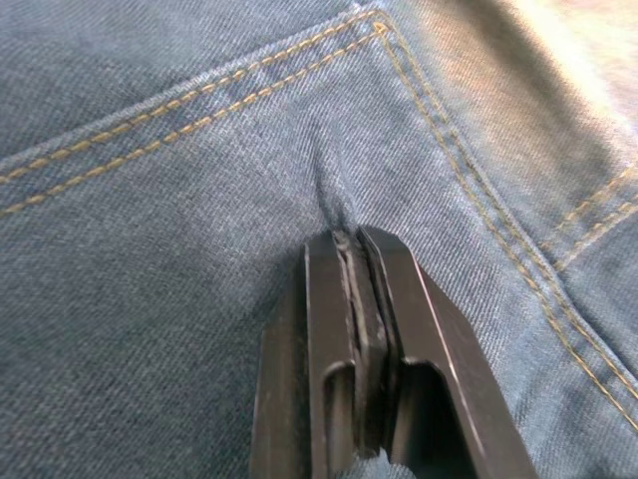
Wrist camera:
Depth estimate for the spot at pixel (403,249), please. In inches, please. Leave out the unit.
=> 3.0
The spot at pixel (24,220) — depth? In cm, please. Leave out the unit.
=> 7.5
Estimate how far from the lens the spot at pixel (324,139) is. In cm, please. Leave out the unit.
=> 10.0
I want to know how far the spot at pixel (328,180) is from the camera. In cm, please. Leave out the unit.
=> 9.7
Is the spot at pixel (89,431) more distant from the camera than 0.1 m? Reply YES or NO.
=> NO
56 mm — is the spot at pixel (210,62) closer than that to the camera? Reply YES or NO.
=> NO
